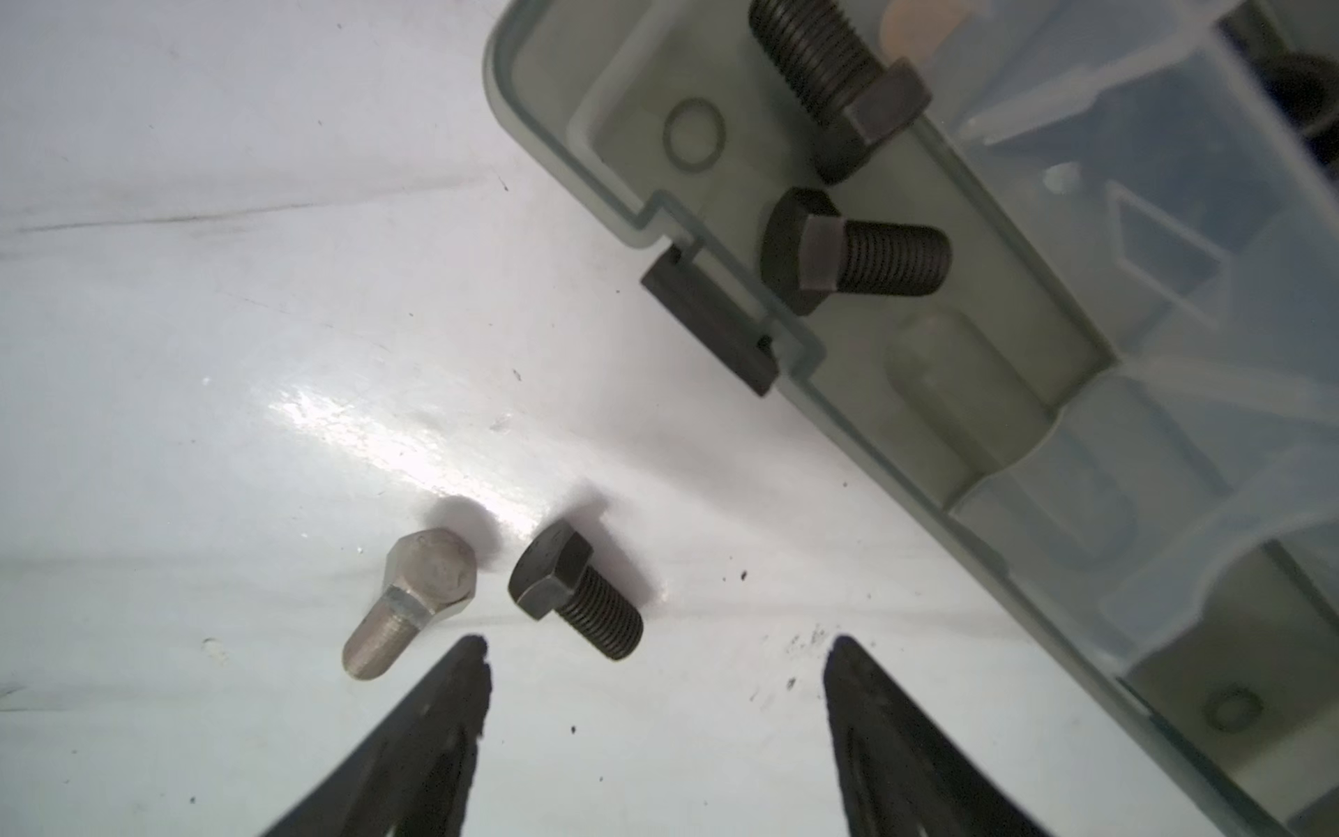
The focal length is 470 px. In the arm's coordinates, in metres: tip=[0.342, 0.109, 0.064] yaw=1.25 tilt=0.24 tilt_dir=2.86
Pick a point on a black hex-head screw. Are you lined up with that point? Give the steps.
Black hex-head screw: at (555, 579)
Where the gripper would land: (659, 536)
Offset right in the picture ≈ -0.028 m
Offset up in the picture ≈ 0.000 m
Picture right, in the arm's axes = (cos(yaw), sin(yaw)) = (cos(1.25), sin(1.25)) = (0.315, 0.949)
Picture up, in the arm's axes = (-sin(yaw), cos(yaw)) = (-0.949, 0.315)
Move = offset right · picture right + offset up · picture up = -0.028 · (0.315, 0.949) + 0.000 · (-0.949, 0.315) = (-0.009, -0.027) m
New position = tip + move = (0.342, 0.109) + (-0.009, -0.027) = (0.333, 0.082) m
Length of the move = √((-0.009)² + (-0.027)²) = 0.028 m
Lined up (within 0.02 m)? 0.028 ≥ 0.02, so no
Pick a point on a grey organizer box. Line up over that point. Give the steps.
Grey organizer box: at (1090, 408)
Where the gripper would land: (659, 536)
Offset right in the picture ≈ 0.121 m
Offset up in the picture ≈ 0.040 m
Picture right, in the arm's axes = (cos(yaw), sin(yaw)) = (cos(1.25), sin(1.25)) = (0.315, 0.949)
Picture up, in the arm's axes = (-sin(yaw), cos(yaw)) = (-0.949, 0.315)
Move = offset right · picture right + offset up · picture up = 0.121 · (0.315, 0.949) + 0.040 · (-0.949, 0.315) = (0.000, 0.127) m
New position = tip + move = (0.342, 0.109) + (0.000, 0.127) = (0.342, 0.236) m
Length of the move = √(0.000² + 0.127²) = 0.127 m
Lined up before moving (within 0.02 m)? 0.127 ≥ 0.02, so no
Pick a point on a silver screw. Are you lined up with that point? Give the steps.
Silver screw: at (429, 559)
Where the gripper would land: (659, 536)
Offset right in the picture ≈ -0.067 m
Offset up in the picture ≈ -0.002 m
Picture right, in the arm's axes = (cos(yaw), sin(yaw)) = (cos(1.25), sin(1.25)) = (0.315, 0.949)
Picture up, in the arm's axes = (-sin(yaw), cos(yaw)) = (-0.949, 0.315)
Move = offset right · picture right + offset up · picture up = -0.067 · (0.315, 0.949) + (-0.002) · (-0.949, 0.315) = (-0.019, -0.064) m
New position = tip + move = (0.342, 0.109) + (-0.019, -0.064) = (0.323, 0.045) m
Length of the move = √((-0.019)² + (-0.064)²) = 0.067 m
Lined up (within 0.02 m)? 0.067 ≥ 0.02, so no
